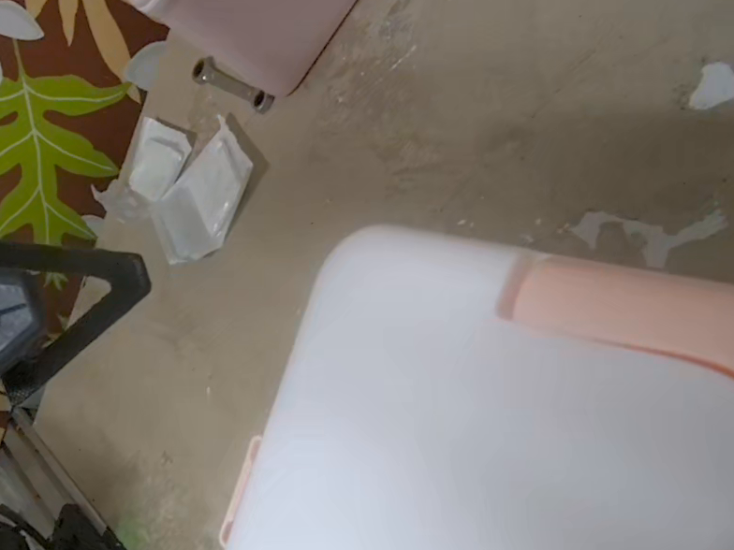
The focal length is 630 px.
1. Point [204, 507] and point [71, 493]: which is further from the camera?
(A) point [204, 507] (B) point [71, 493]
B
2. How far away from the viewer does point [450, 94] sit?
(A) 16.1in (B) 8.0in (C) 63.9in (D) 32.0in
A
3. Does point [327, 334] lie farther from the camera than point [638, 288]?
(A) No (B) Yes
B
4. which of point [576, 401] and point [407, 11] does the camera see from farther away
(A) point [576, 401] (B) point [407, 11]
B
